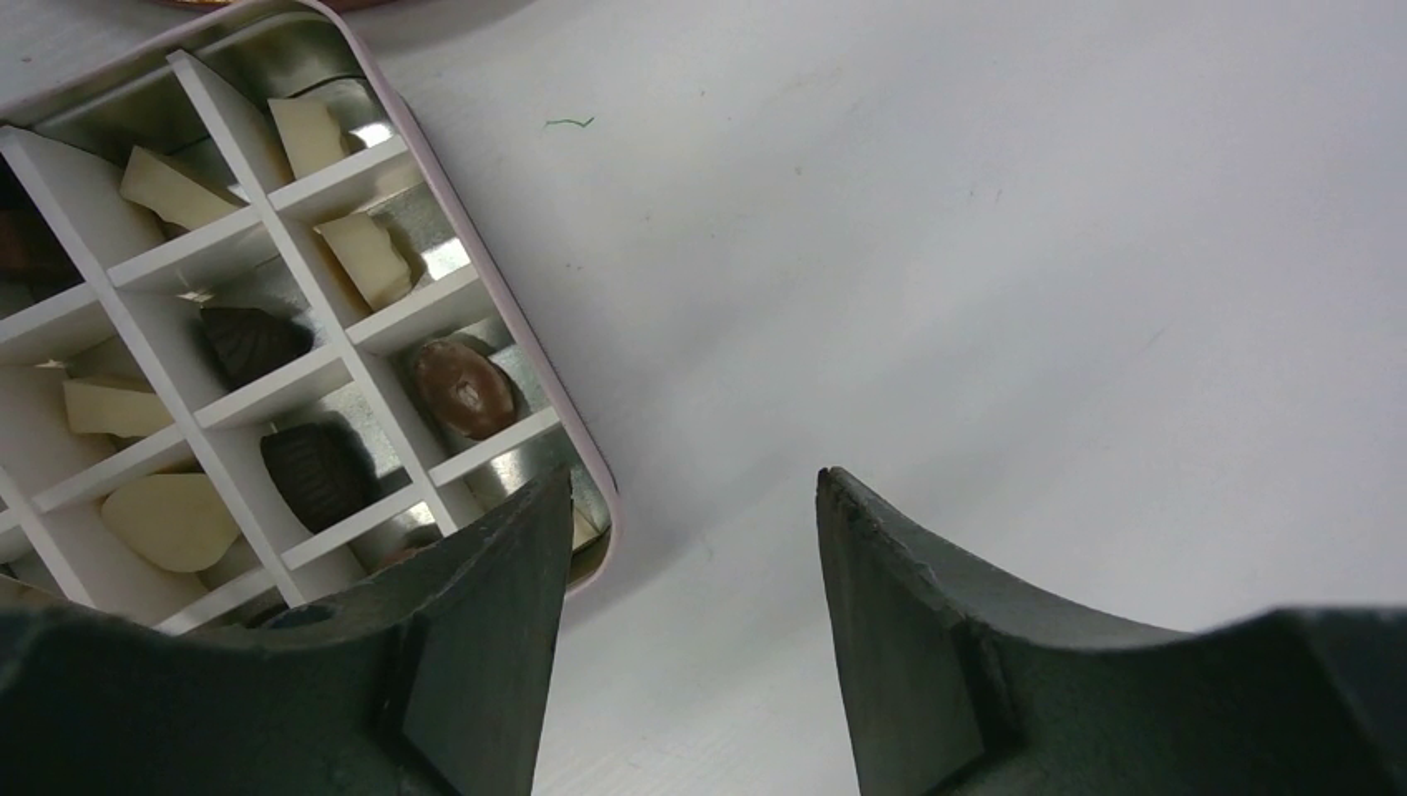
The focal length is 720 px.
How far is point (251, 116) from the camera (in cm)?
21.3
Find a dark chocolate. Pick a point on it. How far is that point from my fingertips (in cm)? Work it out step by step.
Where the fingertips would meet: pixel (692, 481), depth ≈ 15.0 cm
Dark chocolate: pixel (314, 460), depth ≈ 21.7 cm
Forward = object depth − fingertip depth = 21.7 − 15.0 = 6.7 cm
Right of the fingertips ≈ -11.5 cm
Down from the fingertips ≈ 0.1 cm
Straight-line distance = √(forward² + right² + down²) = √(6.7² + (-11.5)² + 0.1²) = 13.3 cm
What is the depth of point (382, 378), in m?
0.204
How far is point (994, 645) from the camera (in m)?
0.061
